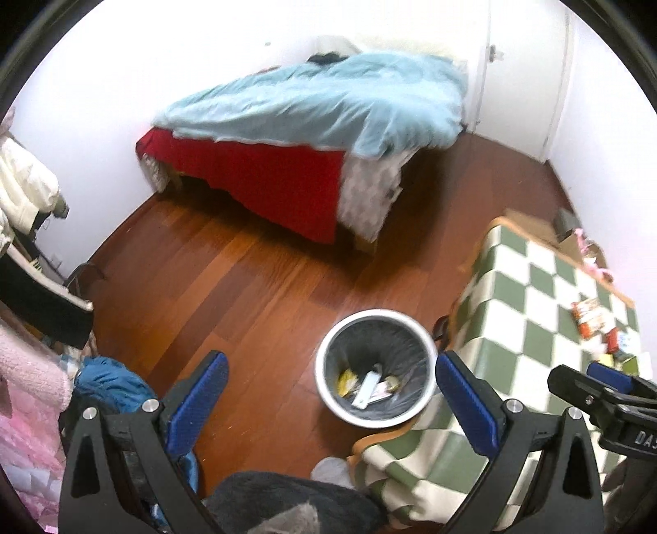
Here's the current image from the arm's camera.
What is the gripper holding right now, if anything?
Nothing, it's empty

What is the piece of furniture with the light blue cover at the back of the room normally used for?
It is normally used for sleeping or resting on.

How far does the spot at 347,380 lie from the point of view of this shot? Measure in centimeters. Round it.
63

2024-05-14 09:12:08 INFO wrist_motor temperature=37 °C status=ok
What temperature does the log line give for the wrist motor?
The log line gives a wrist motor temperature of 37 °C.

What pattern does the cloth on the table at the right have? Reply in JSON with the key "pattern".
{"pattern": "checkered"}

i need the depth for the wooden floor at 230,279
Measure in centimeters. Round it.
92

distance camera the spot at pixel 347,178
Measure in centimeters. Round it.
68

